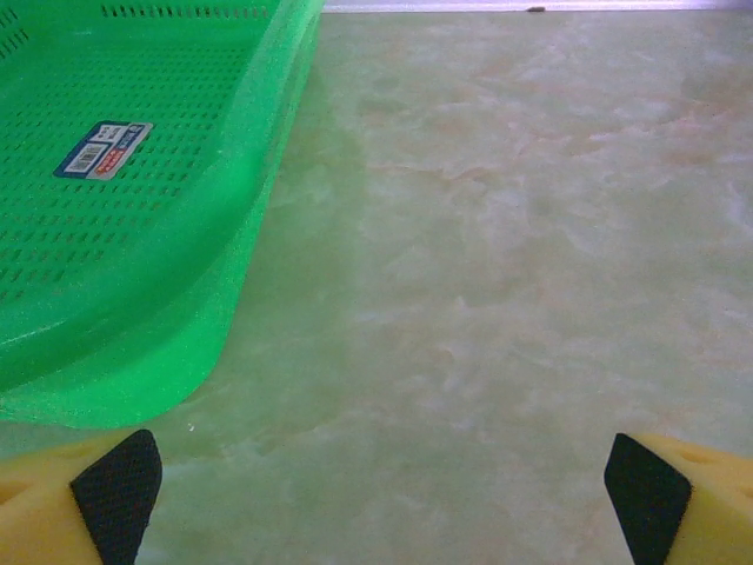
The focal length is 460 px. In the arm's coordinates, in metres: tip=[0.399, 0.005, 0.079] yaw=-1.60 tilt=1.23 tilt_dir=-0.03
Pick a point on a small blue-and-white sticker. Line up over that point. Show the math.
Small blue-and-white sticker: at (104, 148)
Spot straight below the gripper: (383, 515)
Offset right in the image ≈ -0.161 m
Offset up in the image ≈ 0.186 m
Image right, in the arm's axes = (cos(yaw), sin(yaw)) = (cos(-1.60), sin(-1.60)) = (-0.029, -1.000)
Image up, in the arm's axes = (-sin(yaw), cos(yaw)) = (1.000, -0.029)
Move = offset right × image right + offset up × image up = -0.161 × (-0.029, -1.000) + 0.186 × (1.000, -0.029) = (0.191, 0.156) m
Goal = tip + move = (0.399, 0.005) + (0.191, 0.156) = (0.590, 0.161) m
Distance to move = √(0.191² + 0.156²) = 0.247 m
Already lined up (within 0.02 m)? 0.247 ≥ 0.02, so no
